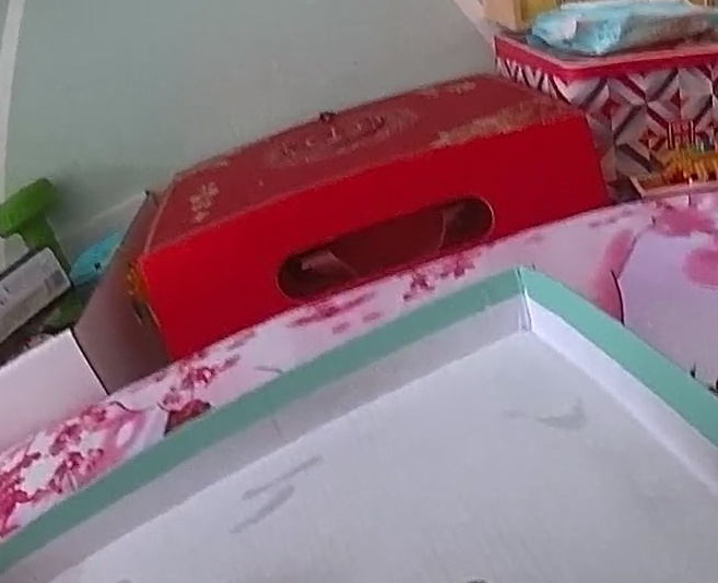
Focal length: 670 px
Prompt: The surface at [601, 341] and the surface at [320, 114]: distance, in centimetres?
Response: 48.6 centimetres

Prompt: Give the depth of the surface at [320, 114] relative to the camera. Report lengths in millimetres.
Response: 664 millimetres

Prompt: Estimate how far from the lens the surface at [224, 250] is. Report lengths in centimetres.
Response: 46.3 centimetres

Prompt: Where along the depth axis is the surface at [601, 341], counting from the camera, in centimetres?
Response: 24.1 centimetres

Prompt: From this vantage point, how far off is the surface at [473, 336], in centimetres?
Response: 29.0 centimetres

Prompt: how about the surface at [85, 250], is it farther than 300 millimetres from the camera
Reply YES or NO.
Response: YES

